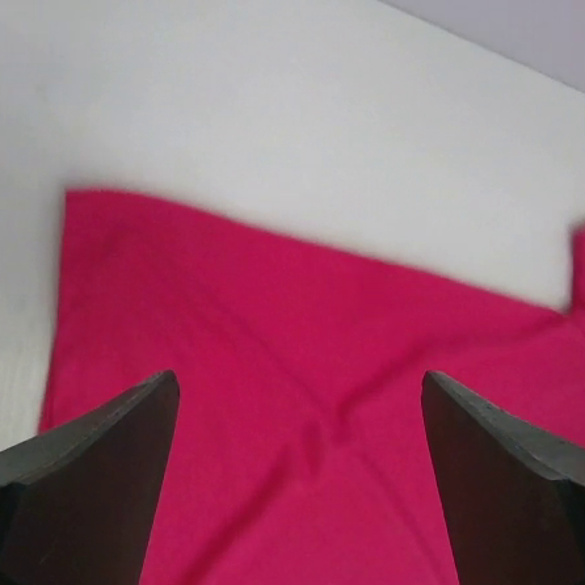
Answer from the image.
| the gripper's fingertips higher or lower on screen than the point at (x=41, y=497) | higher |
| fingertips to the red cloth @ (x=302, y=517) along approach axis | 3.7 cm |
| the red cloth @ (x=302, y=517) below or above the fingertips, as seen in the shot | below |
